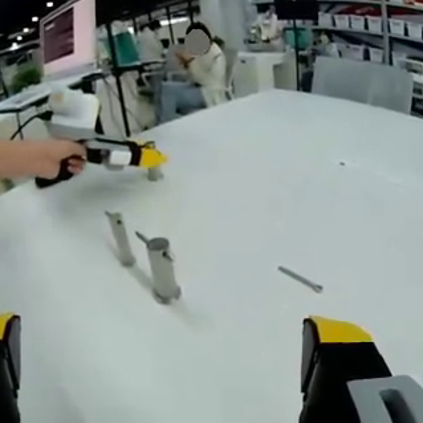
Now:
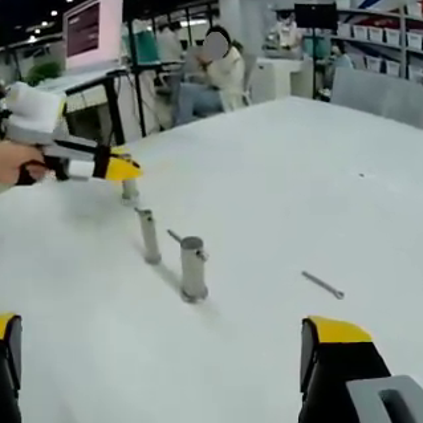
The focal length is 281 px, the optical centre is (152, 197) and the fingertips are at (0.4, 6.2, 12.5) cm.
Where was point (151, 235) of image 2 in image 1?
[123, 237]
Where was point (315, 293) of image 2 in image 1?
[293, 288]
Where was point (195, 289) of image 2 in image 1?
[167, 290]
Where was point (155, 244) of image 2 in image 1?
[128, 246]
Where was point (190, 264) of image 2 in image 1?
[158, 265]
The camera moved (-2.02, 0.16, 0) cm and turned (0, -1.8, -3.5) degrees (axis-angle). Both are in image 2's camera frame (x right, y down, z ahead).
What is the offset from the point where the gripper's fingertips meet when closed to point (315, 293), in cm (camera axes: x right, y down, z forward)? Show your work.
Match in image 1: (293, 288)
Lens distortion: too large to triangulate
Depth by eye ≈ 22.7 cm
Right of the camera ≈ 15.8 cm
Down from the camera ≈ 9.3 cm
From the fingertips = (right, down, depth) - fingertips = (15.8, 9.3, 22.7) - (0.4, 6.2, 12.5) = (15.4, 3.1, 10.2) cm
Would the fingertips close on that exact spot? no
